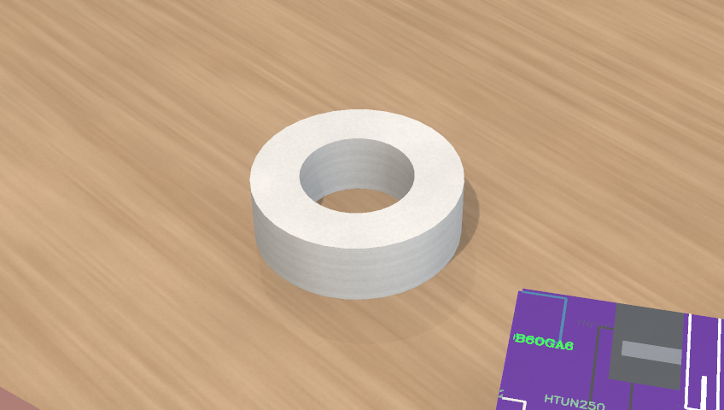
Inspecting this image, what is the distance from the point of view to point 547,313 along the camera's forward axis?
30.0cm

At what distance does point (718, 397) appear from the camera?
280 millimetres

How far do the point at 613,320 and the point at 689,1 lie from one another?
18.8cm

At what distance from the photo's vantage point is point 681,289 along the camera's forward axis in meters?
0.341

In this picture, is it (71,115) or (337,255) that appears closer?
(337,255)

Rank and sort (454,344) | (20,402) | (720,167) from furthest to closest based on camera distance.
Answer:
1. (720,167)
2. (454,344)
3. (20,402)

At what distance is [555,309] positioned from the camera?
301 mm

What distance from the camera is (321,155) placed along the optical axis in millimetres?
360

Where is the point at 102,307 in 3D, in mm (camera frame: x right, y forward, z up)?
(-70, 339, -27)

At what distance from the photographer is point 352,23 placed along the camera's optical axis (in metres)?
0.439

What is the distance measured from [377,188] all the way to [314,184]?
0.065 feet

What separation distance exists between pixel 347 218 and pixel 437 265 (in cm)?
2.9

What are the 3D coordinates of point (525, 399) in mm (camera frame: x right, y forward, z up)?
(36, 280, -43)

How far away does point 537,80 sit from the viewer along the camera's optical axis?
0.413m

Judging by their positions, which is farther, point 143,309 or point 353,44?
point 353,44

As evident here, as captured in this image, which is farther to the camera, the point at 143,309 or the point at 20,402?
the point at 143,309

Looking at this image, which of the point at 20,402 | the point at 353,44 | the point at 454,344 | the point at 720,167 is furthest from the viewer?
the point at 353,44

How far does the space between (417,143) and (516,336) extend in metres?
0.083

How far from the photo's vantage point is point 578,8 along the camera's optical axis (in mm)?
445

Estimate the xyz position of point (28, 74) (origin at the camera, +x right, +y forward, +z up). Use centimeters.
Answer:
(-11.1, 41.9, 4.3)

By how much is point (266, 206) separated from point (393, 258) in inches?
1.47

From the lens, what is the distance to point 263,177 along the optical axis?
1.144 ft

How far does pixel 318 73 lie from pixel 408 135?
0.067m
